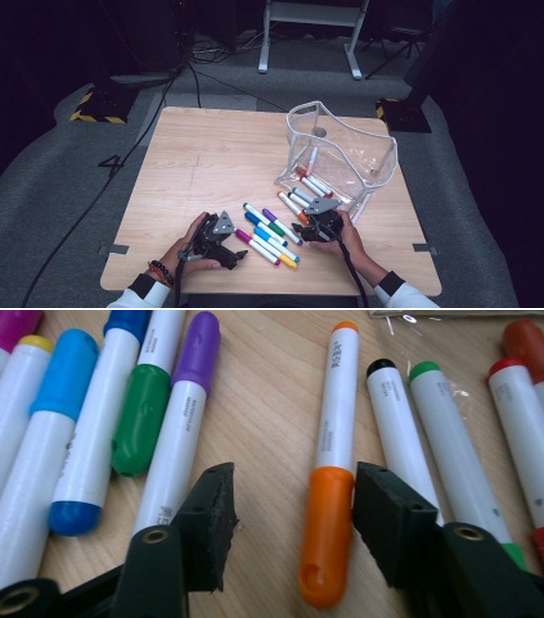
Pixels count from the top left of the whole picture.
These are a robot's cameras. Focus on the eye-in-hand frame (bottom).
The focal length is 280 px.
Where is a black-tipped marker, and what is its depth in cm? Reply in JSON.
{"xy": [402, 439], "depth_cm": 11.5}
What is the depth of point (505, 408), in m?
0.132
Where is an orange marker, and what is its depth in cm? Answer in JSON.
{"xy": [330, 483], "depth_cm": 10.0}
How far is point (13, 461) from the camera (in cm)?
9.9
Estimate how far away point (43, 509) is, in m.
0.092
